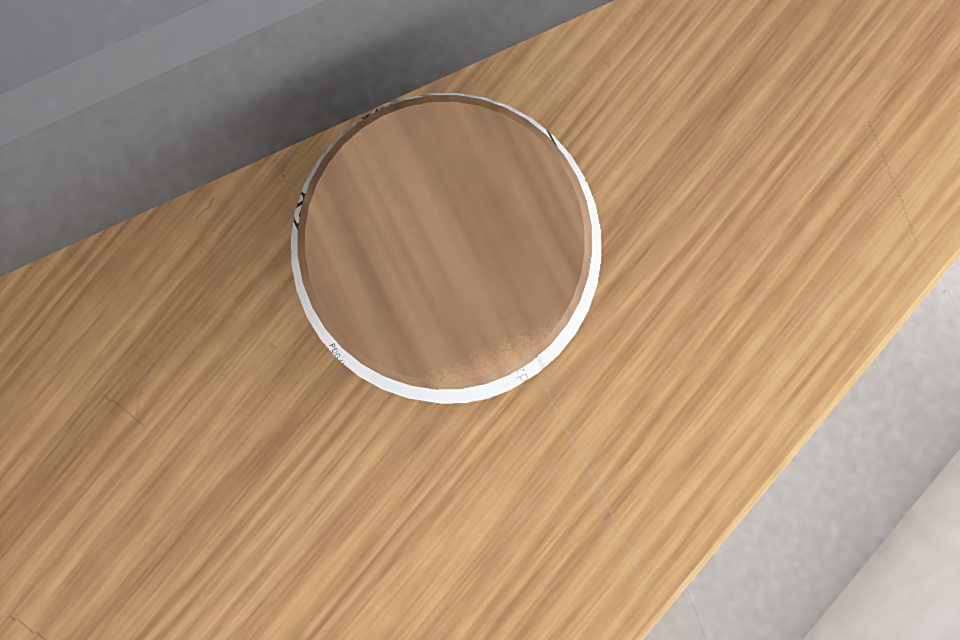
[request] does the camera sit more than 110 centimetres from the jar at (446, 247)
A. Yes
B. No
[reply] B
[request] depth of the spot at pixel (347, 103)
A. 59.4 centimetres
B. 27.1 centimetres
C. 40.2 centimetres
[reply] A
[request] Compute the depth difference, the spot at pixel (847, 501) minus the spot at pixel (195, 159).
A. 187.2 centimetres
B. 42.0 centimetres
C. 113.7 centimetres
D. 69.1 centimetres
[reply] D
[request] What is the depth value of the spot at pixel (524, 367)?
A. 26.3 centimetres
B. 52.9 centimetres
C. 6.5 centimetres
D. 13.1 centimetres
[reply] B
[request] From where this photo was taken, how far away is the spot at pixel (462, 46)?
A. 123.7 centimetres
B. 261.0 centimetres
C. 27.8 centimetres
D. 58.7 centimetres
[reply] D
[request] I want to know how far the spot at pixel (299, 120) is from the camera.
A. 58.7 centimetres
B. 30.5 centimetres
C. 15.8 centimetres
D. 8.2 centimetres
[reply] A
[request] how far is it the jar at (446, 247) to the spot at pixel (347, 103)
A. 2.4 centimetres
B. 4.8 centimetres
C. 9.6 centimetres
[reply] C
